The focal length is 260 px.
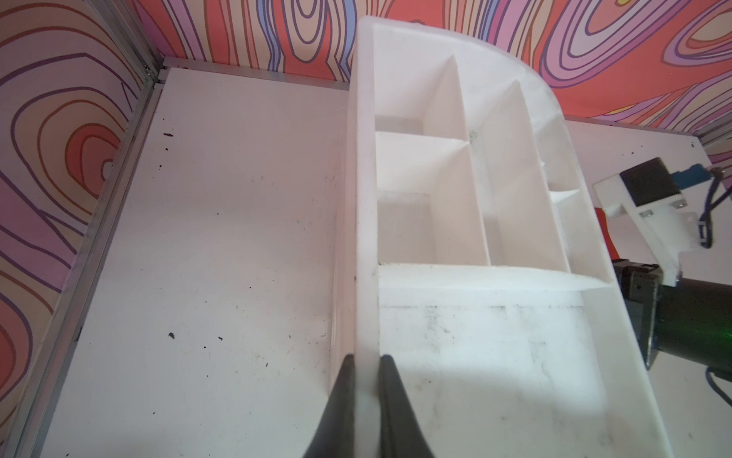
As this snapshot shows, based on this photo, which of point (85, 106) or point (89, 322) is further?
point (85, 106)

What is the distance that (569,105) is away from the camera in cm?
55.2

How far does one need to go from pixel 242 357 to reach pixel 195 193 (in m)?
0.217

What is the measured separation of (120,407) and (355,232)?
0.357 m

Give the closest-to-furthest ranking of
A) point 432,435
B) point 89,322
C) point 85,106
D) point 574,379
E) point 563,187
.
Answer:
point 432,435 → point 574,379 → point 563,187 → point 89,322 → point 85,106

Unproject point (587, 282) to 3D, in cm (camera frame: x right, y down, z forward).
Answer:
(13.6, 3.1, 15.9)

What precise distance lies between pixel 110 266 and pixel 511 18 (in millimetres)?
658

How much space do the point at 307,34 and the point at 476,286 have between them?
461mm

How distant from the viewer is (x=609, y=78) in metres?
0.497

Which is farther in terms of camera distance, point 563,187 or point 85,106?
point 85,106

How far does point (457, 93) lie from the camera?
0.516 ft

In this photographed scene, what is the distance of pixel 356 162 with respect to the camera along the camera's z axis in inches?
4.36

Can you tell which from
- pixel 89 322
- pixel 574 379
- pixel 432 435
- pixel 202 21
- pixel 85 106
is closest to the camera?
pixel 432 435

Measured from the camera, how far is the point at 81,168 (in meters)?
0.354

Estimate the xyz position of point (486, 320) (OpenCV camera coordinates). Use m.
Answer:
(0.074, 0.052, 0.159)

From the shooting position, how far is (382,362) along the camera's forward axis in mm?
89

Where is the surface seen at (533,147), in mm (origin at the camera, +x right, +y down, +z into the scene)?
(109, -49, 167)

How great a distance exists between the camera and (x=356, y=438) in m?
0.080

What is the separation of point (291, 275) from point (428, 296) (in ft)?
0.771

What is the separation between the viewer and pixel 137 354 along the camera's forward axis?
0.963 ft

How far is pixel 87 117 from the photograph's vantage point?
0.357m

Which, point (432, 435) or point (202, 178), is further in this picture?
point (202, 178)

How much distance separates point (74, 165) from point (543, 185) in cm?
53.7
